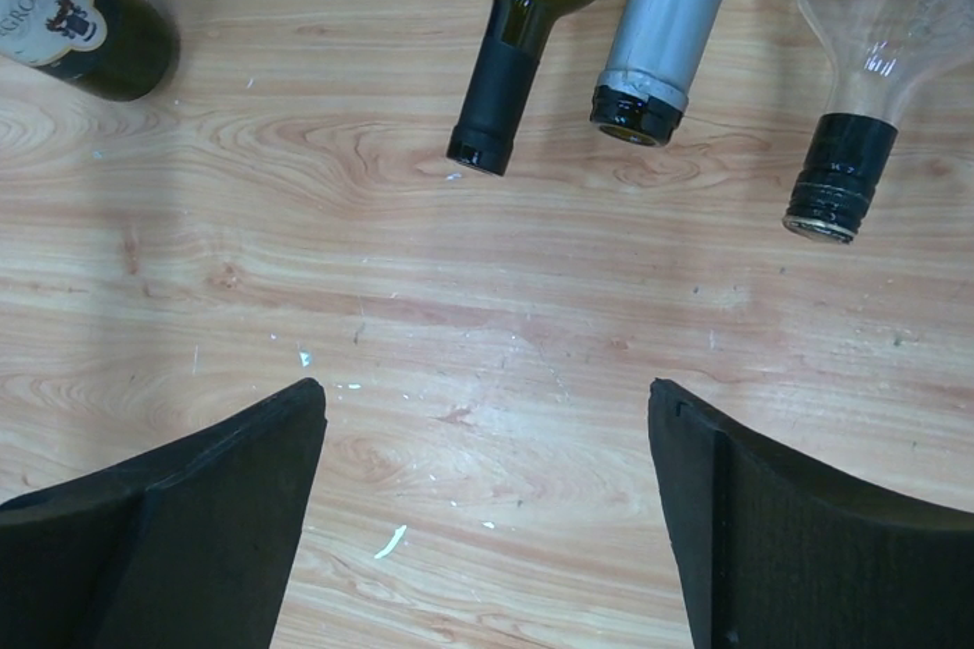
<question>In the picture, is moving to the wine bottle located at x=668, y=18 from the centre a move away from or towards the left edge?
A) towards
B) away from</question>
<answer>B</answer>
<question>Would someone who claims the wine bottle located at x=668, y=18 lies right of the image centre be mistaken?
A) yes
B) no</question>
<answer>B</answer>
